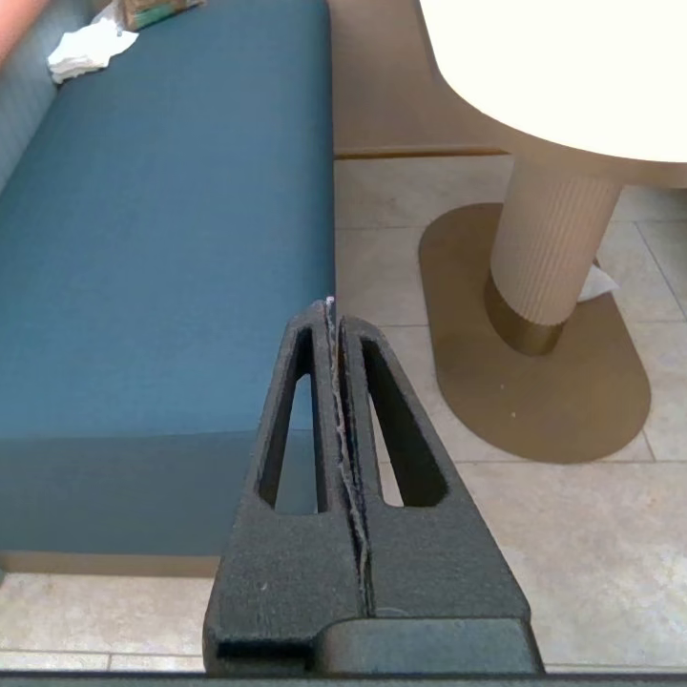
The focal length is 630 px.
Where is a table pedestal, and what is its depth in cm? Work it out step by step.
Position in the image: (544, 389)
Endpoints: (513, 175), (554, 462)
Span in the image = √((554 - 513)² + (462 - 175)²) = 290 px
Real span ≈ 48.4 cm
Distance = focal length · real span / span in the image = 630 · 48.4 / 290 = 105.1 cm
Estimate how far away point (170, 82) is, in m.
1.082
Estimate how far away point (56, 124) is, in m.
1.031
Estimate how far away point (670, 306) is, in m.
1.232
